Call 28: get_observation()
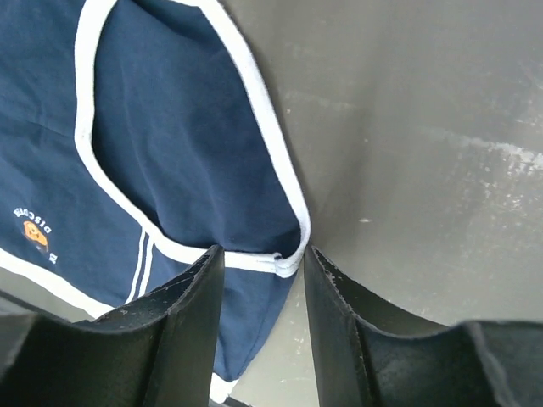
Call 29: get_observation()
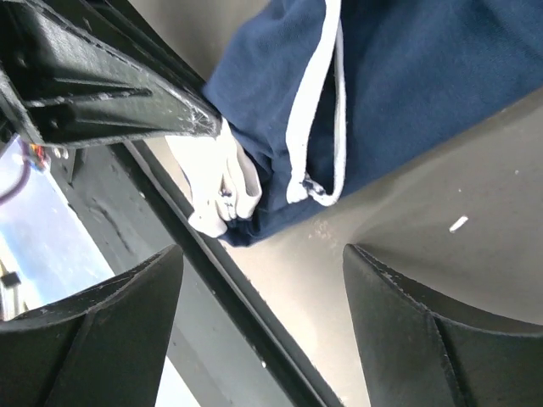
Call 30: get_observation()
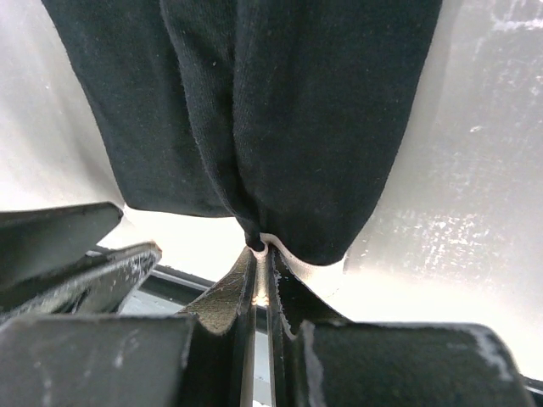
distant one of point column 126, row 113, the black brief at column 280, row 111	Point column 126, row 113.
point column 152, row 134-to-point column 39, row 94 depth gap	25 mm.
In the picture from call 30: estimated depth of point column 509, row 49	80 mm.
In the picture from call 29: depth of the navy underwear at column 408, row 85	106 mm.
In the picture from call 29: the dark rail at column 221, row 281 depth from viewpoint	239 mm.
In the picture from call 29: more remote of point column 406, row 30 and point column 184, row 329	Point column 184, row 329.
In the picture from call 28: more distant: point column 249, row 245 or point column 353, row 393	Point column 249, row 245.
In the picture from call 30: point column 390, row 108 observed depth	95 mm.
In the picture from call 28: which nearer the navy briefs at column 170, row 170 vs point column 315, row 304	Point column 315, row 304.
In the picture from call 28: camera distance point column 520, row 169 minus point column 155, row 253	-63 mm.
